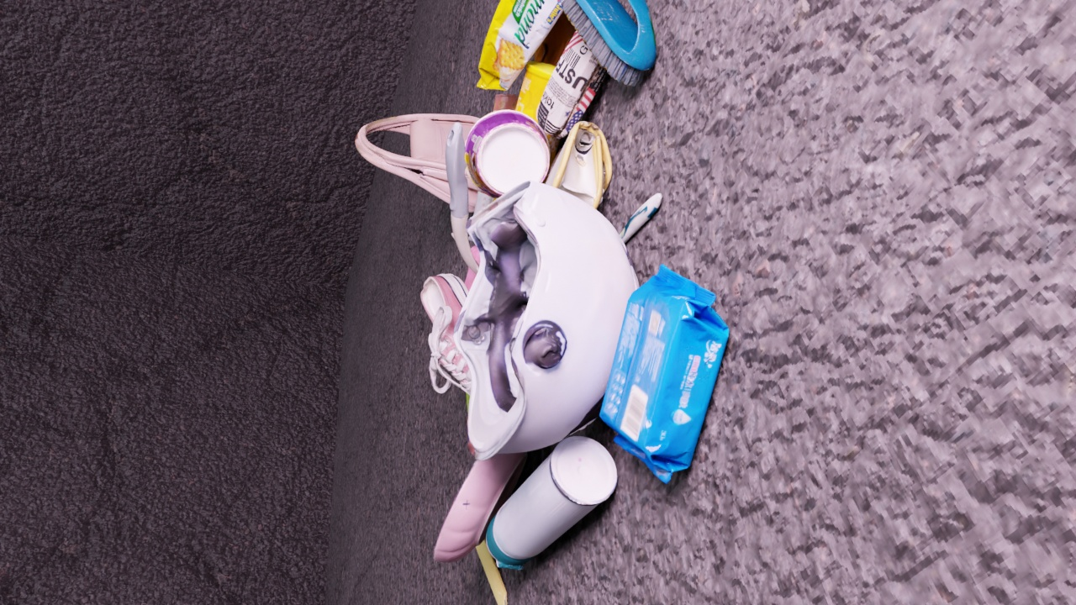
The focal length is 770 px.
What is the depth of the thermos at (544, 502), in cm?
79.2
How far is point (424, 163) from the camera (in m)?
1.263
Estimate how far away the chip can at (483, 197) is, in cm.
112.1
